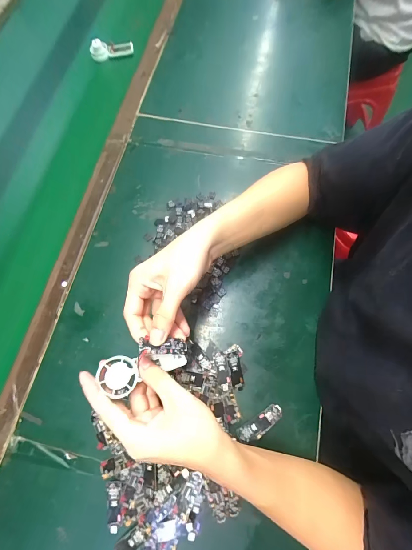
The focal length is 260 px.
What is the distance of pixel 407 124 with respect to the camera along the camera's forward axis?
243mm

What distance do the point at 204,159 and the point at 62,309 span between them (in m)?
0.354

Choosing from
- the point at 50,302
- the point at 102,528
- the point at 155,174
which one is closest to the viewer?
the point at 102,528

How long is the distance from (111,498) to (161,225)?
380 millimetres

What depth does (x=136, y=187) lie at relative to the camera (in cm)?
47.4

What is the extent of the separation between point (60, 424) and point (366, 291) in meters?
0.421

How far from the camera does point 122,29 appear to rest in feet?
3.409

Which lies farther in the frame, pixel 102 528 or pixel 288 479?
pixel 102 528

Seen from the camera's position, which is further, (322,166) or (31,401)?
(31,401)

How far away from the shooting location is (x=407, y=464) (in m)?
0.213

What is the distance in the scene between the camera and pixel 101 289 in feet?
1.356

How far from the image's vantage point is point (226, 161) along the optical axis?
1.579 feet

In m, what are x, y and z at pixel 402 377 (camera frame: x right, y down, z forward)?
(0.161, 0.084, 0.216)

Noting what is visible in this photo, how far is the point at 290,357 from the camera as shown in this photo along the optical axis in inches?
14.72

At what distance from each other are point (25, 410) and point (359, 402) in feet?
1.382

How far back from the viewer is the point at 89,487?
0.334 metres

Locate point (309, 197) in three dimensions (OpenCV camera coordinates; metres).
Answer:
(0.144, -0.108, 0.366)

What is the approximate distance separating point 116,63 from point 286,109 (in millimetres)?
394

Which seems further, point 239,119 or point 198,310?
point 239,119

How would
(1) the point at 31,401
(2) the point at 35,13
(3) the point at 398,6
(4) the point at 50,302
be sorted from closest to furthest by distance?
(1) the point at 31,401 < (4) the point at 50,302 < (3) the point at 398,6 < (2) the point at 35,13

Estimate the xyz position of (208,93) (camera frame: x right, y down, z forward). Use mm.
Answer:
(9, -550, 803)

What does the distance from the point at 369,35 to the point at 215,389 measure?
1.040m

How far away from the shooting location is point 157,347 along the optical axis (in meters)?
0.272
